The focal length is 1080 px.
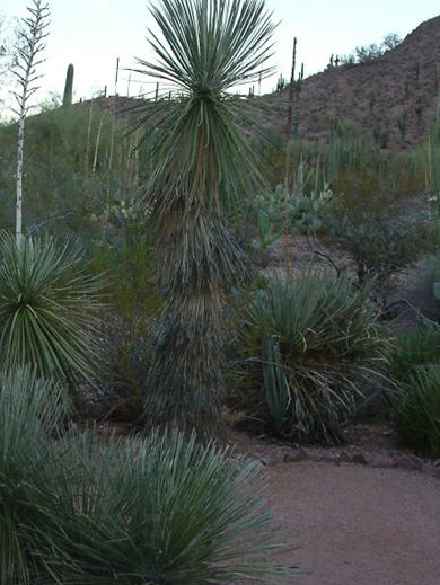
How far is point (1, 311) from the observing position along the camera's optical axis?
9.67 metres

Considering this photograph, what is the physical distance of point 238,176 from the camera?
767cm

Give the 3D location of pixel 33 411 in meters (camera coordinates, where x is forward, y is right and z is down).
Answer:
(5.16, -0.90, 0.58)

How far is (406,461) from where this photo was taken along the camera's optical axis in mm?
9531

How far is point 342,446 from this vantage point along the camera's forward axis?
10422 millimetres

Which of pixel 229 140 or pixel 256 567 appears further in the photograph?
pixel 229 140

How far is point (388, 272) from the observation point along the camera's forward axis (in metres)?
16.9

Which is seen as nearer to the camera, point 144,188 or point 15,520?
point 15,520

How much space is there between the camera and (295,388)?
1013 centimetres

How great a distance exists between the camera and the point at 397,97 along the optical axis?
146ft

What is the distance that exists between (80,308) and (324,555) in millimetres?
4073

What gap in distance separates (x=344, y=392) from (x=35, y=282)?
122 inches

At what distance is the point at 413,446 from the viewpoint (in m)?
10.3

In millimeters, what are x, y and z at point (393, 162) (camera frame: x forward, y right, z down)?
(22926, 3642, -2735)

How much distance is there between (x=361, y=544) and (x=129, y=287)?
3.95 metres

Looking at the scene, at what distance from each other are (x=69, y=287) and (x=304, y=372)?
2364 millimetres

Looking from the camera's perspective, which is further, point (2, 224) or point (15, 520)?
point (2, 224)

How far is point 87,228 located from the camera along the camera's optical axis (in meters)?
16.4

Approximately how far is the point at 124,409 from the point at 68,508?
17.9ft

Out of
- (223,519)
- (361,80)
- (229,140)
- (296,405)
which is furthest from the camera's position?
(361,80)

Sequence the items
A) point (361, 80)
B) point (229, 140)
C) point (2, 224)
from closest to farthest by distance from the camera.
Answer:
point (229, 140) < point (2, 224) < point (361, 80)

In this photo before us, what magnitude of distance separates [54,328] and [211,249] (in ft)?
8.33

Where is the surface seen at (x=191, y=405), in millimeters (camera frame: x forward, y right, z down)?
(8141, -218, 851)
